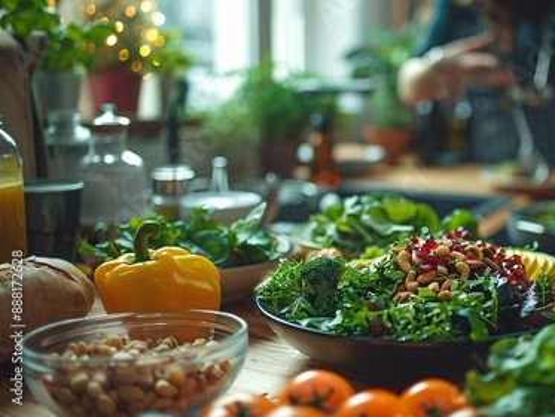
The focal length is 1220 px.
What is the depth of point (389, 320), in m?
1.060
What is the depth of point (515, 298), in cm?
107.9
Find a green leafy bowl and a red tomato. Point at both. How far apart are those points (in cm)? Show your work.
Green leafy bowl: pixel (381, 352), depth: about 104.1 cm
Red tomato: pixel (317, 390), depth: about 90.0 cm
Gap in the image plane: about 5.0 cm
Depth gap = 104.1 - 90.0 = 14.1 cm
Total distance = sqrt(gap in the image plane^2 + depth gap^2) = sqrt(5.0^2 + 14.1^2) = 15.0 cm
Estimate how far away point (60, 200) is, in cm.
126.5
